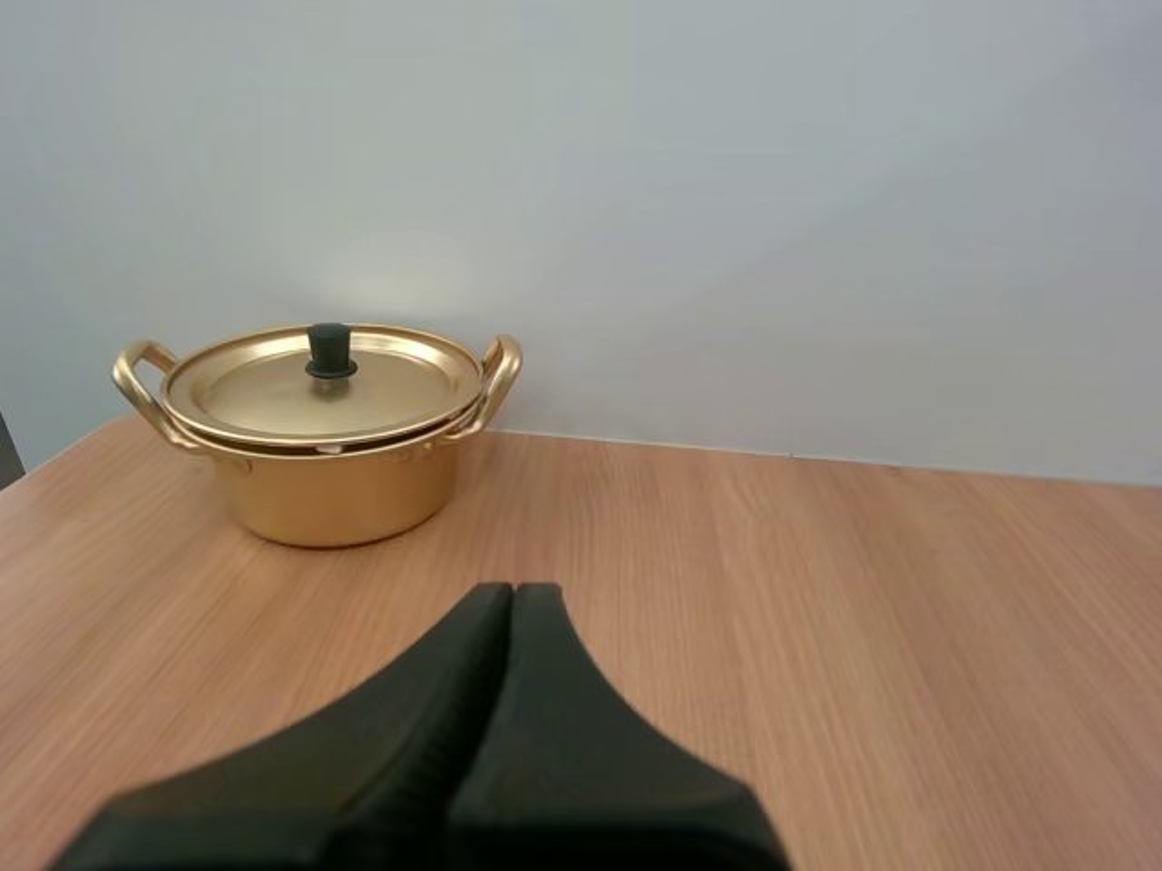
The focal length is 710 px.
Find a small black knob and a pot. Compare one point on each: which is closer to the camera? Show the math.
Small black knob: pixel (333, 362), depth ≈ 38.9 cm
Pot: pixel (333, 427), depth ≈ 34.6 cm
Depths: 34.6 < 38.9
Closer: pot
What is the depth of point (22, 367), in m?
0.516
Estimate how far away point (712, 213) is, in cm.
43.5
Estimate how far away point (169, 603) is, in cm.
33.4
